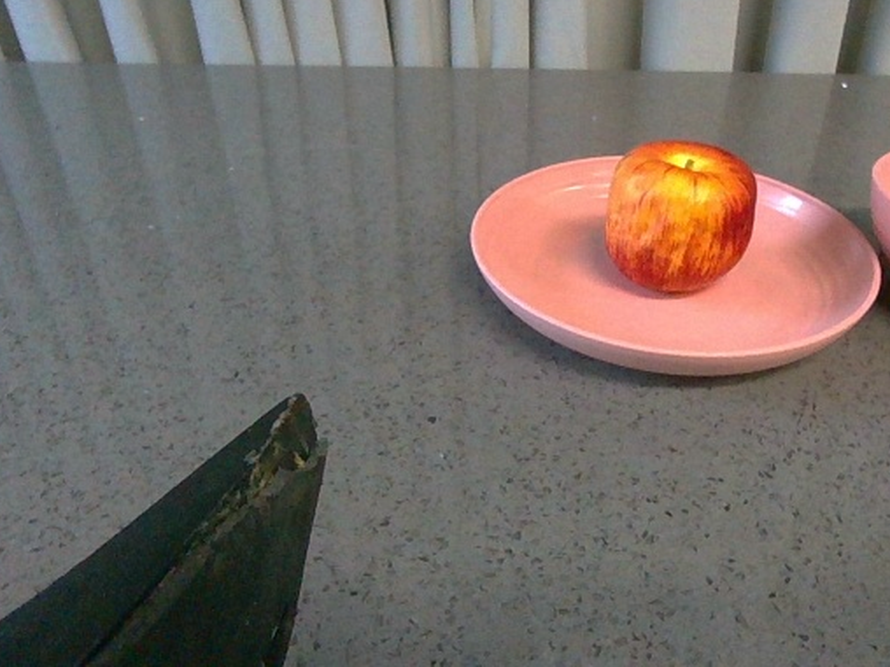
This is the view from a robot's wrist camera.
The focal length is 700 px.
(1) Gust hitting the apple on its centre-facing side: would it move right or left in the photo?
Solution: Right
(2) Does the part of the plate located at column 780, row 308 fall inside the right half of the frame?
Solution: Yes
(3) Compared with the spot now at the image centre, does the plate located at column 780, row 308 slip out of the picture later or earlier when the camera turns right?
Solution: Later
